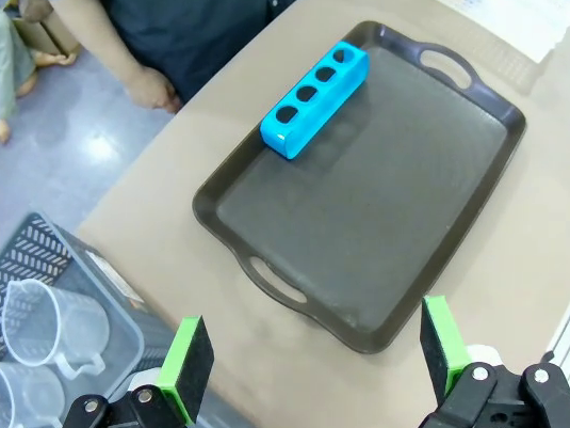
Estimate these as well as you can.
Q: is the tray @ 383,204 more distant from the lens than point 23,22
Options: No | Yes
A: No
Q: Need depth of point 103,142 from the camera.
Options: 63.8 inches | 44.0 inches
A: 63.8 inches
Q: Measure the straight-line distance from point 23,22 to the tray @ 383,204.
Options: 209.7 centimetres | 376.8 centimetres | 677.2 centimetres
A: 209.7 centimetres
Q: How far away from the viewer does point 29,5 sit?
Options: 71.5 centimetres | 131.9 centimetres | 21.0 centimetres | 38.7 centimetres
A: 131.9 centimetres
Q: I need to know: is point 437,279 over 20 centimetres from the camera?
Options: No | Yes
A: Yes
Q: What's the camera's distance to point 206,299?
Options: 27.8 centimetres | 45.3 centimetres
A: 45.3 centimetres
